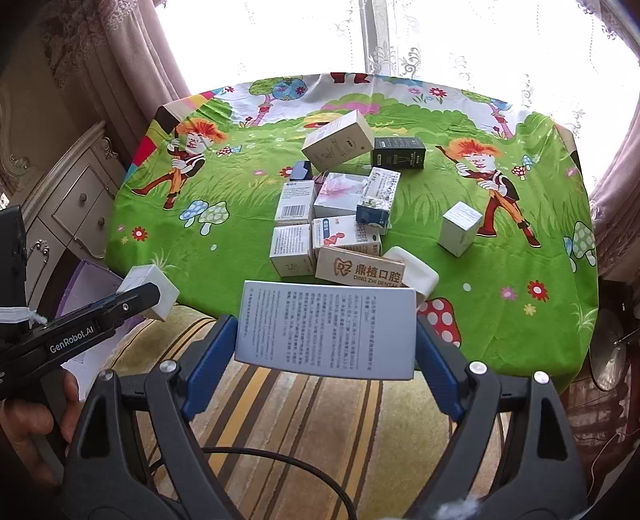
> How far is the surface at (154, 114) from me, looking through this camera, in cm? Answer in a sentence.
Looking through the camera, the surface at (154, 114) is about 50.6 centimeters away.
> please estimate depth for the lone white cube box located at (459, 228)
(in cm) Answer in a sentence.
The lone white cube box located at (459, 228) sits 22.9 centimeters from the camera.
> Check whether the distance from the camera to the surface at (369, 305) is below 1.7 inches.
No.
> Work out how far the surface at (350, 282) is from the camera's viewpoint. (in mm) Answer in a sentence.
The surface at (350, 282) sits 223 millimeters from the camera.
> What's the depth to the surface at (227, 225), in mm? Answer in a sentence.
From the viewpoint of this photo, the surface at (227, 225) is 332 millimeters away.
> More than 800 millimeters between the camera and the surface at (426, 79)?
No.
